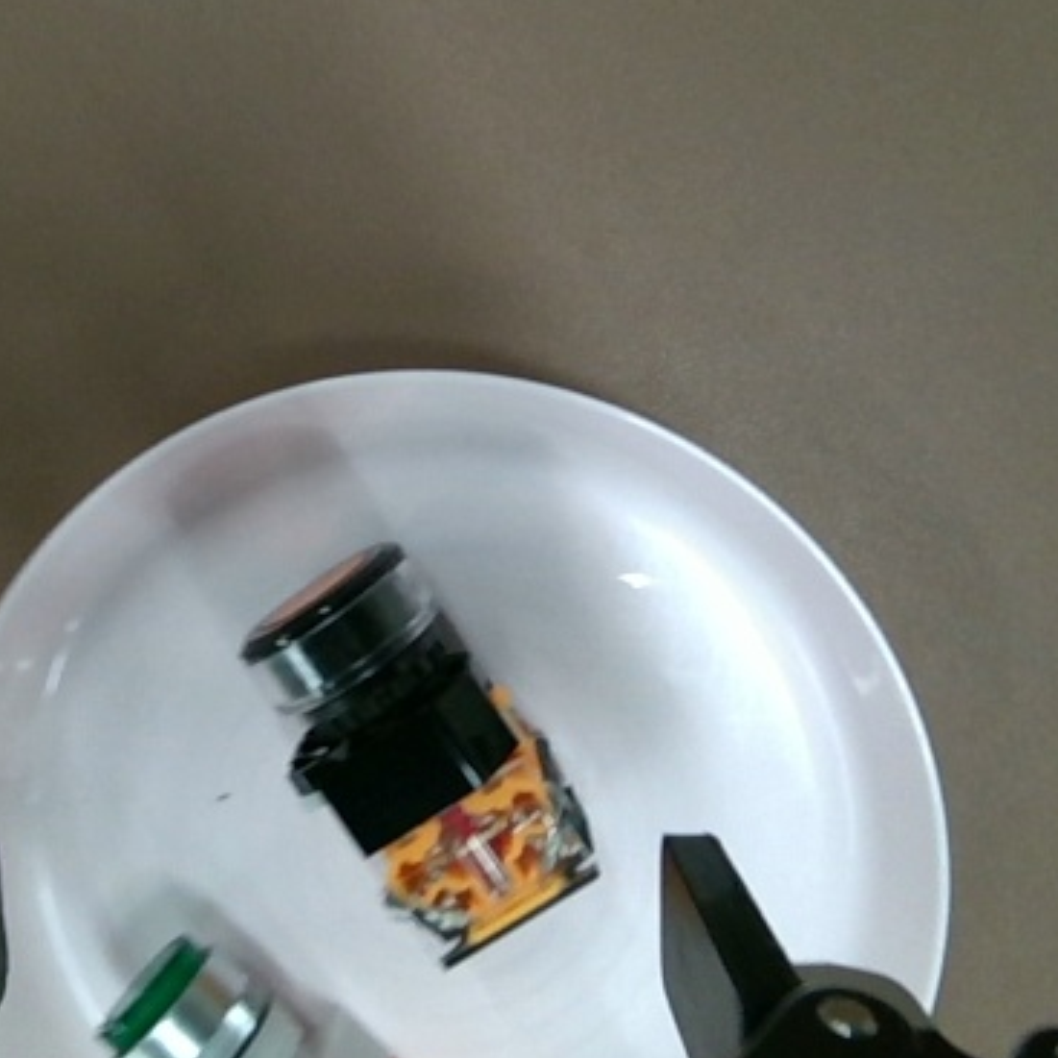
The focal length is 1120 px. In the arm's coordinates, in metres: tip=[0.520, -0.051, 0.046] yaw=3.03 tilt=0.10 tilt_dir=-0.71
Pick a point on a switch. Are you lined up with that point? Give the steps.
Switch: at (413, 765)
Where the gripper would land: (351, 794)
Gap right in the picture ≈ 0.011 m
Gap up in the picture ≈ 0.004 m
Picture right, in the arm's axes = (cos(yaw), sin(yaw)) = (cos(3.03), sin(3.03)) = (-0.994, 0.111)
Picture up, in the arm's axes = (-sin(yaw), cos(yaw)) = (-0.111, -0.994)
Move = gap right × picture right + gap up × picture up = 0.011 × (-0.994, 0.111) + 0.004 × (-0.111, -0.994) = (-0.011, -0.003) m
Target = tip + move = (0.520, -0.051) + (-0.011, -0.003) = (0.509, -0.054) m
Length of the move = √((-0.011)² + (-0.003)²) = 0.011 m
Lined up (within 0.02 m)? 0.011 < 0.02, so yes
